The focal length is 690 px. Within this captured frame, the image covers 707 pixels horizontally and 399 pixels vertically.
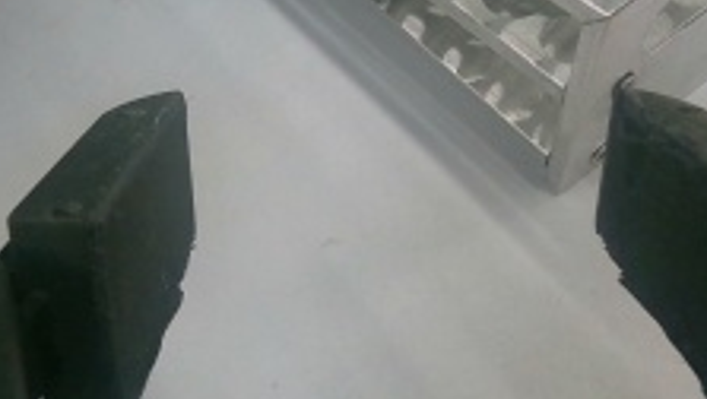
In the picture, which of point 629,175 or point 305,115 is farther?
point 305,115

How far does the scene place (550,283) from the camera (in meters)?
0.194

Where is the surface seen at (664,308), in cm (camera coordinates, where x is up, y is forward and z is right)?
(-1.4, 9.0, 4.0)

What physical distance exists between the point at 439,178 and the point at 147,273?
142 millimetres

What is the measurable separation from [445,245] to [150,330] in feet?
0.425

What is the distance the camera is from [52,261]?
7.1 cm

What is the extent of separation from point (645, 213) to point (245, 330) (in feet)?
0.427

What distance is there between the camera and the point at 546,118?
196 mm

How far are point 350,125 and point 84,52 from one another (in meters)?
0.113

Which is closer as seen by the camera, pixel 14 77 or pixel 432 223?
pixel 432 223

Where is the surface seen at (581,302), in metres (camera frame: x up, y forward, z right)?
(-0.028, 0.191, 0.062)

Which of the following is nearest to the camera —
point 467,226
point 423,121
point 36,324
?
point 36,324

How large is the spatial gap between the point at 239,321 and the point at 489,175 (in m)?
0.087

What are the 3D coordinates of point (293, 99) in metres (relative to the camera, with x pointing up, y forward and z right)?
(0.035, 0.238, -0.021)

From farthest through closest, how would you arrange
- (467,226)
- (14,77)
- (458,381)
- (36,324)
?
(14,77) → (467,226) → (458,381) → (36,324)

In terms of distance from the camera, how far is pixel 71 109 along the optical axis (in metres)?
0.247

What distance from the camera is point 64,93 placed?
25.2 centimetres

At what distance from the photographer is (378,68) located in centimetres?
24.1

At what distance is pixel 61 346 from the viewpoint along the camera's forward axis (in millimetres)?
74

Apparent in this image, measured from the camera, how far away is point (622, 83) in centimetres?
17.6

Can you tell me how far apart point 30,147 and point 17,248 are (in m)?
0.189

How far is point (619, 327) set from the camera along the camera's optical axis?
0.186 meters
